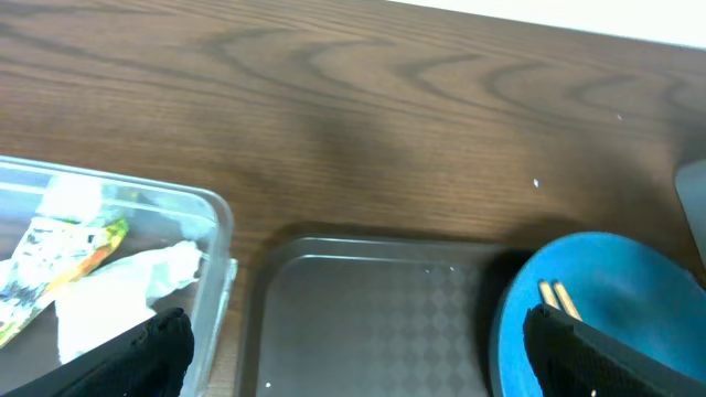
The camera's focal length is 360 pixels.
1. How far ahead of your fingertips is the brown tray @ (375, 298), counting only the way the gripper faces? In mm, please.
Approximately 149 mm.
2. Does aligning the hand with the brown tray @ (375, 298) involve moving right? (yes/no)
Yes
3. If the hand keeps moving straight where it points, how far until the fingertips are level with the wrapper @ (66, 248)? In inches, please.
4.4 in more.
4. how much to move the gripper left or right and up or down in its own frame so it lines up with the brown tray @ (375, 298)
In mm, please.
Go 16 mm right and 123 mm down.
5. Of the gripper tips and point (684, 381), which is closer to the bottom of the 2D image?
Point (684, 381) is closer to the bottom edge than the gripper tips.
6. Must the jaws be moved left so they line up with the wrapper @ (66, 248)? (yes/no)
Yes
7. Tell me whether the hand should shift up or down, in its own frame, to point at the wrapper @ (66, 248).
It's down in the gripper's frame.
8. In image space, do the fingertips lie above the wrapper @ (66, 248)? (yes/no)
No.
